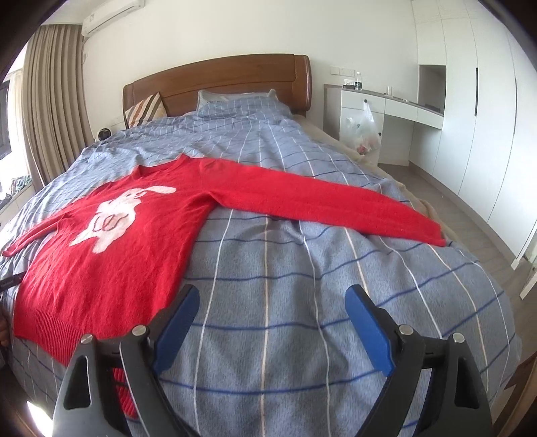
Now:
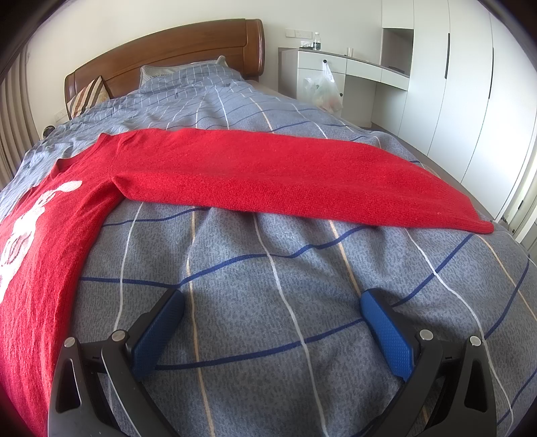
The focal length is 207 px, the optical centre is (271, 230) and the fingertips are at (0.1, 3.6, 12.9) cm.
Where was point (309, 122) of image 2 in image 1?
[338, 171]
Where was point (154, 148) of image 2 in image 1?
[233, 176]
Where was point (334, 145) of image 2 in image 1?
[349, 189]
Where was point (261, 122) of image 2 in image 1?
[307, 169]
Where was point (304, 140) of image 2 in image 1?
[333, 184]
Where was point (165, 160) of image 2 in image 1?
[245, 186]
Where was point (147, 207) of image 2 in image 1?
[236, 212]
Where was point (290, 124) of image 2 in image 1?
[325, 172]
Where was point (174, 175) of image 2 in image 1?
[256, 197]
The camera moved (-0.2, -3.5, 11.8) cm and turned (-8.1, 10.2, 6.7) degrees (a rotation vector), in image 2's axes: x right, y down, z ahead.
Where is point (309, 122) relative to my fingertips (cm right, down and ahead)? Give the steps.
Match in image 1: (338, 171)
Lens distortion: too large to triangulate
Estimated depth ≈ 20.8 cm
Right of the camera ≈ 4.4 cm
Down from the camera ≈ -12.1 cm
From the fingertips = (right, down, depth) - fingertips = (4.4, -12.1, 20.8) - (0.1, 3.6, 12.9) = (4.3, -15.7, 7.9) cm
Is that point where the fingertips would close? no
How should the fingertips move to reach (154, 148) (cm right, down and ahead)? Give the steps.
Match in image 1: (233, 176)
Lens distortion: too large to triangulate
Estimated depth ≈ 20.2 cm
Right of the camera ≈ -13.8 cm
Down from the camera ≈ -9.7 cm
From the fingertips = (right, down, depth) - fingertips = (-13.8, -9.7, 20.2) - (0.1, 3.6, 12.9) = (-13.9, -13.3, 7.3) cm
Is that point where the fingertips would close? no
